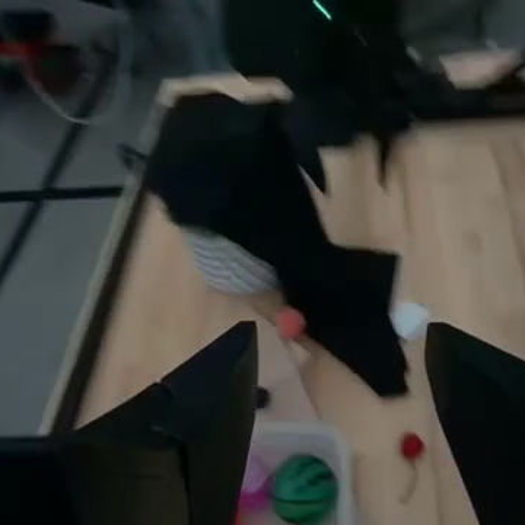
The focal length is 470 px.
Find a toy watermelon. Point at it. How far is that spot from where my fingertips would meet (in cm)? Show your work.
Where the fingertips would meet: at (346, 349), depth ≈ 11.0 cm
Toy watermelon: at (304, 479), depth ≈ 41.9 cm
Forward = object depth - fingertip depth = 41.9 - 11.0 = 30.9 cm
Right of the fingertips ≈ -0.9 cm
Down from the fingertips ≈ 17.0 cm
Straight-line distance = √(forward² + right² + down²) = √(30.9² + (-0.9)² + 17.0²) = 35.3 cm
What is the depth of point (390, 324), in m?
0.559
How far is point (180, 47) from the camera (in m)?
2.813
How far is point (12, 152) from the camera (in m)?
2.375
